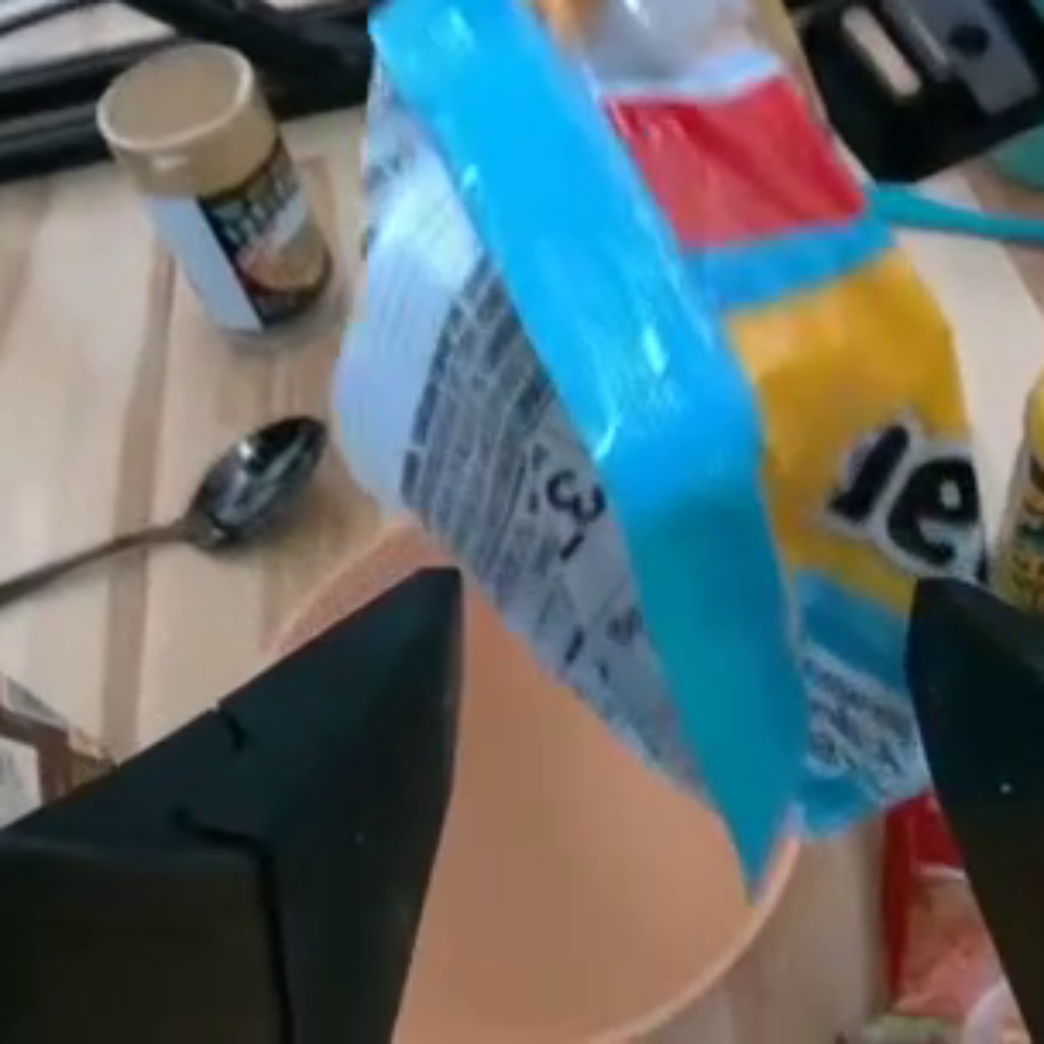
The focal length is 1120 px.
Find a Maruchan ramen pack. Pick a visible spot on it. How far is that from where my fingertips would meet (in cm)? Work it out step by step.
Where the fingertips would meet: pixel (693, 621), depth: about 10.9 cm
Maruchan ramen pack: pixel (650, 379), depth: about 8.0 cm
Forward = object depth - fingertip depth = 8.0 - 10.9 = -2.9 cm
Right of the fingertips: about -0.6 cm
Down from the fingertips: about -2.2 cm
Straight-line distance = sqrt(forward^2 + right^2 + down^2) = sqrt((-2.9)^2 + (-0.6)^2 + (-2.2)^2) = 3.7 cm
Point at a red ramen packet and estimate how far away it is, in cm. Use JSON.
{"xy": [935, 987], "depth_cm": 26.7}
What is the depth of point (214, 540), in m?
0.413
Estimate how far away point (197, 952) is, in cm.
5.0
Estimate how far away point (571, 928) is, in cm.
30.9
